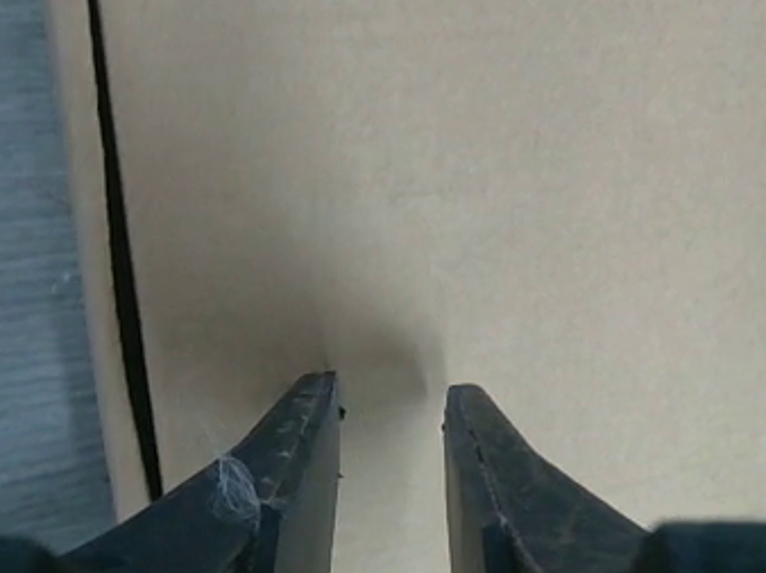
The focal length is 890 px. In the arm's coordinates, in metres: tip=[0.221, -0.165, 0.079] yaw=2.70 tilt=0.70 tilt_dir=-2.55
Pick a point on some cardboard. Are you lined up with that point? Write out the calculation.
Cardboard: at (649, 89)
Going straight down, the gripper lands at: (370, 376)
Offset right in the image ≈ 0.052 m
Offset up in the image ≈ 0.048 m
Image right, in the arm's axes = (cos(yaw), sin(yaw)) = (cos(2.70), sin(2.70)) = (-0.904, 0.427)
Image up, in the arm's axes = (-sin(yaw), cos(yaw)) = (-0.427, -0.904)
Move = offset right * image right + offset up * image up = 0.052 * (-0.904, 0.427) + 0.048 * (-0.427, -0.904) = (-0.068, -0.021) m
New position = tip + move = (0.221, -0.165) + (-0.068, -0.021) = (0.153, -0.186) m
Distance to move = sqrt((-0.068)^2 + (-0.021)^2) = 0.071 m
Lined up (within 0.02 m)? 0.071 >= 0.02, so no
